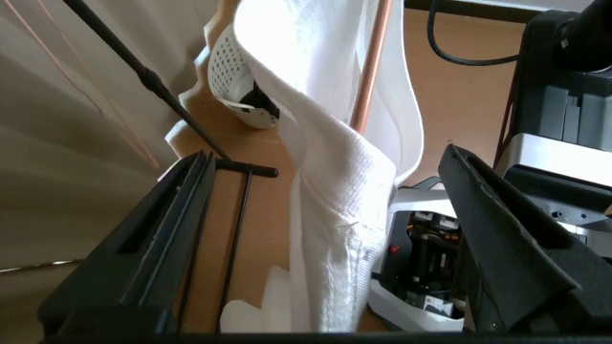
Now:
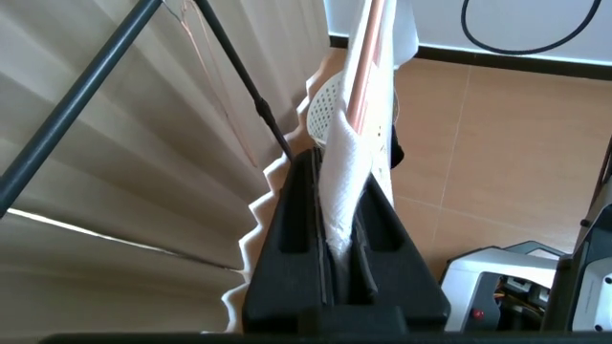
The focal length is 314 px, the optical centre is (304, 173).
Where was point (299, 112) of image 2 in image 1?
[198, 64]
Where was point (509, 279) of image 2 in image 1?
[416, 213]
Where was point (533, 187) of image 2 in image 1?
[430, 124]
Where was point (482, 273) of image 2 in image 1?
[396, 213]
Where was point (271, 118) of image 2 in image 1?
[162, 88]
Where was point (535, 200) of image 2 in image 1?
[432, 136]
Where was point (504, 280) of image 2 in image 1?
[413, 214]
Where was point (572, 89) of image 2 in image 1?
[457, 27]
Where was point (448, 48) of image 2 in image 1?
out of view
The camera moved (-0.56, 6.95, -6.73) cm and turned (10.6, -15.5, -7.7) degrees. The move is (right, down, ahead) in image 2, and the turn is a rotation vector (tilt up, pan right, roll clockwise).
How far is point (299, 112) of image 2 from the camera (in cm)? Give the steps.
Match in image 1: (198, 64)
Lens distortion: small
With the camera's turn undone = (198, 64) rotated by (-10.6, 15.5, 7.7) degrees = (300, 123)
Parallax in y = 123 − 112 = 11 px
Pixels from centre = 123 − 173 = -50 px
Depth = (focal length × move down − pixels from centre × move ahead) ÷ parallax = (314 × 6.95 − (-50) × (-6.73)) ÷ 11 = (2182.3 − 336.5) ÷ 11 = 1845.8 ÷ 11 = 167.8 cm
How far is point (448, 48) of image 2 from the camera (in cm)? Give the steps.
Match in image 1: out of view, so can't triangulate
Depth by eye ≈ 161.8 cm
